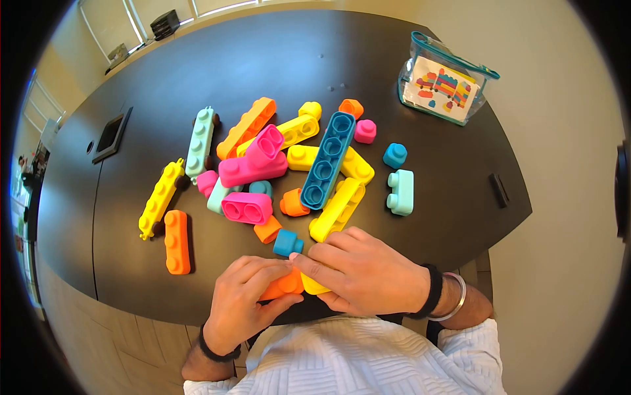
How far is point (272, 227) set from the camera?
34.0 cm

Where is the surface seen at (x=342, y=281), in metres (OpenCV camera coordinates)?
(0.022, 0.093, 0.195)

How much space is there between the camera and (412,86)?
45.6cm

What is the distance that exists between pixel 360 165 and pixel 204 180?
1.026ft

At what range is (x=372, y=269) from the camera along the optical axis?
0.20 m

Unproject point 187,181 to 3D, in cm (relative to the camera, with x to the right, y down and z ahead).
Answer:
(-30.3, -2.3, 38.8)

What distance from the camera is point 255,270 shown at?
0.723 feet

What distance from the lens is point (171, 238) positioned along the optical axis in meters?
0.31

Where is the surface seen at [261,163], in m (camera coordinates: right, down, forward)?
(-0.096, -0.046, 0.316)

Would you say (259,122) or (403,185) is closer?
(403,185)

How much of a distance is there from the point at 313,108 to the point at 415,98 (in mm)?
286

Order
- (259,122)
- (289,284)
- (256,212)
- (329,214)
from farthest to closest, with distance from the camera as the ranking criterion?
(259,122)
(329,214)
(256,212)
(289,284)

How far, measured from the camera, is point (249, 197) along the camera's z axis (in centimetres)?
31.8

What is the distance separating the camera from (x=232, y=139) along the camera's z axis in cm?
38.7

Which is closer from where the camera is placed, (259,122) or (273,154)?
(273,154)

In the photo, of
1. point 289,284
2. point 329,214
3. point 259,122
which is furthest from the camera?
point 259,122

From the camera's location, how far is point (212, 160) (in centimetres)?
40.5

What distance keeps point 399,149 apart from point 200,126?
0.45 metres

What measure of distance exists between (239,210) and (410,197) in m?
0.31

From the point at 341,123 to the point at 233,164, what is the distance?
0.710ft

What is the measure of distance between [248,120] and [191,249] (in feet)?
1.00

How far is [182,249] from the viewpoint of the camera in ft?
1.07

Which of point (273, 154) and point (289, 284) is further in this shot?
point (273, 154)
